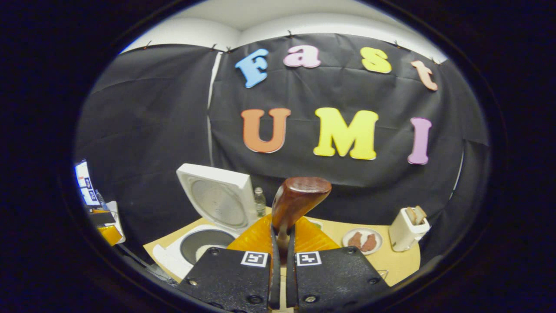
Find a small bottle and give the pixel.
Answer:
(260, 202)

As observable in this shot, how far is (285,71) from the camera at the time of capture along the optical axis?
752 mm

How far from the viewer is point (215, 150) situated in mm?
931

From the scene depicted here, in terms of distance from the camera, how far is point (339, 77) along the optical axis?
2.151 feet

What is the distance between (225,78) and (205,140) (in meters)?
0.56

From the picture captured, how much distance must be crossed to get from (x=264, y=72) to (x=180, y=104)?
2.213 ft

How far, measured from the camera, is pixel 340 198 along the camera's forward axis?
0.73 m

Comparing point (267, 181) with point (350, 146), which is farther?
point (267, 181)

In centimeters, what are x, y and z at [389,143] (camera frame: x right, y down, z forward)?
(62.0, -10.0, 59.6)

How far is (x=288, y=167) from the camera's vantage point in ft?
2.70

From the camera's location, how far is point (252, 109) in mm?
824

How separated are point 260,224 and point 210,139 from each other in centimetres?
97.7

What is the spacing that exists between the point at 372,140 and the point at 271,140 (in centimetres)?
59.2

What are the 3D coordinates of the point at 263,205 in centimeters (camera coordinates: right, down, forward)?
(-6.9, 24.0, 61.1)

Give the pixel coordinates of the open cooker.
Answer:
[204,243]

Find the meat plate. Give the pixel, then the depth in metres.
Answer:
(362, 240), 0.442 metres

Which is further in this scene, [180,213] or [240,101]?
[180,213]

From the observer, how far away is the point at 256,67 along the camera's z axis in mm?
772

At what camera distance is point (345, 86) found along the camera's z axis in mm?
655

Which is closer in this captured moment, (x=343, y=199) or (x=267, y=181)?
(x=343, y=199)
